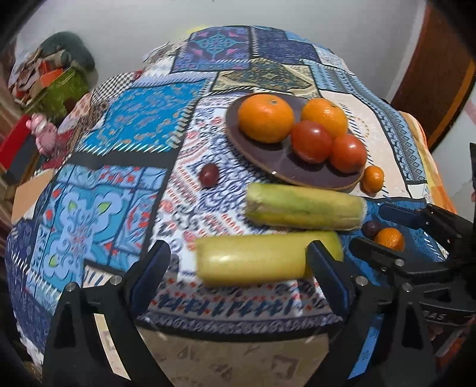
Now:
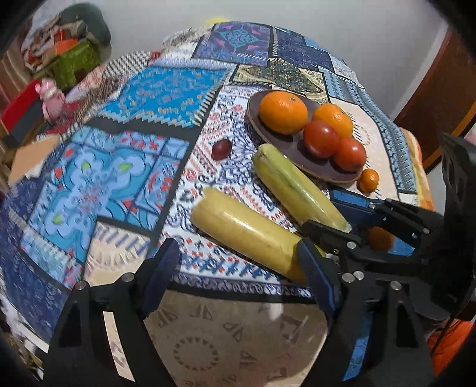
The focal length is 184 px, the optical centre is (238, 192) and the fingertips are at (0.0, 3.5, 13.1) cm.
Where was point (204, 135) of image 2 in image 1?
[182, 159]
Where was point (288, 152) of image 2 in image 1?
[275, 164]
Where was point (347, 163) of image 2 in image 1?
[345, 165]
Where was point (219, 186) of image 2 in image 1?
[199, 216]
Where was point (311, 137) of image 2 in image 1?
[300, 142]
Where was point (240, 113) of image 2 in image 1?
[219, 126]
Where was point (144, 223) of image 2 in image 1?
[124, 265]
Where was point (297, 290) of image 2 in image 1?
[296, 322]
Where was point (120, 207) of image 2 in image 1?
[102, 251]
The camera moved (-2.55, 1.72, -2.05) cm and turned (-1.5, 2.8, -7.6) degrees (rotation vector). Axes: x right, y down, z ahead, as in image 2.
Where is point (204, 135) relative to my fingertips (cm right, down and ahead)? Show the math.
Same point in image 1: (182, 159)
Lens distortion: small
Without the rotation = (182, 159) rotated by (1.5, -2.8, 7.6) degrees = (177, 146)
Shift in x = 177 - 204 = -27 px
Pixels from centre = 177 - 238 = -61 px
Depth = (focal length * move right - pixels from centre * move ahead) / shift = (184 * (-2.55) - (-61) * (-2.05)) / (-27) = (-469.2 - 125.05) / (-27) = -594.25 / (-27) = 22.0 cm
Right of the camera ≈ -4.3 cm
Down from the camera ≈ -7.1 cm
From the fingertips = (right, down, depth) - fingertips = (-4.3, -7.1, 22.0) - (0.0, 3.5, 13.1) = (-4.3, -10.6, 8.9) cm
Between the fingers? no
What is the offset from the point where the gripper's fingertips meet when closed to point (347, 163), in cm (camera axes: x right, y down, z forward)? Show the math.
Same point in image 1: (345, 165)
Lens distortion: too large to triangulate
Estimated depth ≈ 20.2 cm
Right of the camera ≈ 13.8 cm
Down from the camera ≈ -3.6 cm
From the fingertips = (right, down, depth) - fingertips = (13.8, -3.6, 20.2) - (0.0, 3.5, 13.1) = (13.8, -7.1, 7.1) cm
Between the fingers? no
